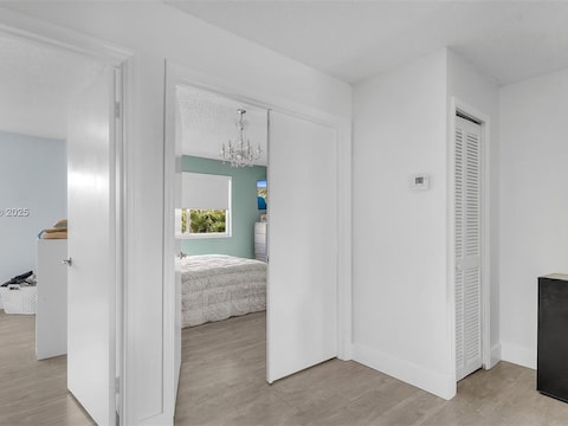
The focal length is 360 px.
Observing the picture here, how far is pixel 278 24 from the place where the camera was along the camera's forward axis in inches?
88.1

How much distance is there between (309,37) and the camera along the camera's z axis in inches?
95.1

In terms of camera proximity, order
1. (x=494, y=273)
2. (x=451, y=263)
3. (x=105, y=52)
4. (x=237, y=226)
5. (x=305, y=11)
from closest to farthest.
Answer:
1. (x=105, y=52)
2. (x=305, y=11)
3. (x=451, y=263)
4. (x=494, y=273)
5. (x=237, y=226)

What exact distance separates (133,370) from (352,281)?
198cm

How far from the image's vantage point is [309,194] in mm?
2958

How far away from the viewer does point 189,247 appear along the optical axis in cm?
665

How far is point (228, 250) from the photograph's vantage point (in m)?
7.24

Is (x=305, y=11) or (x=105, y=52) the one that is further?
(x=305, y=11)

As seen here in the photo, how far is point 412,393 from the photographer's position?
261cm

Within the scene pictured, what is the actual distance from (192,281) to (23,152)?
124 inches

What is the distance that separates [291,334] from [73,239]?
173cm

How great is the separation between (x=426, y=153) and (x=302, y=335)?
1.69 m

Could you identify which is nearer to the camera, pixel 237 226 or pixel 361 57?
pixel 361 57

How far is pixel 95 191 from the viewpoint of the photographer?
77.7 inches

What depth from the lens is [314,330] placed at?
2985mm

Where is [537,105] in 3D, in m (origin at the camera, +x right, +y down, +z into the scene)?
(2.10, -0.89, 3.15)

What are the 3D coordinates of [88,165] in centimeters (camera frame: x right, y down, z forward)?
(-118, -29, 206)

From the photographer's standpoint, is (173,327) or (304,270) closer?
(173,327)

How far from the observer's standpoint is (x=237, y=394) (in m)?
2.46

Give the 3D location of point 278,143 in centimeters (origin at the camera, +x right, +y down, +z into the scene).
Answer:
(-5, -53, 274)

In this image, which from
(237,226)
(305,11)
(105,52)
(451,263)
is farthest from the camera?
(237,226)

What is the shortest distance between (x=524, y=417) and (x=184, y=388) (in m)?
2.22

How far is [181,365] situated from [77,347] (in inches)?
36.4
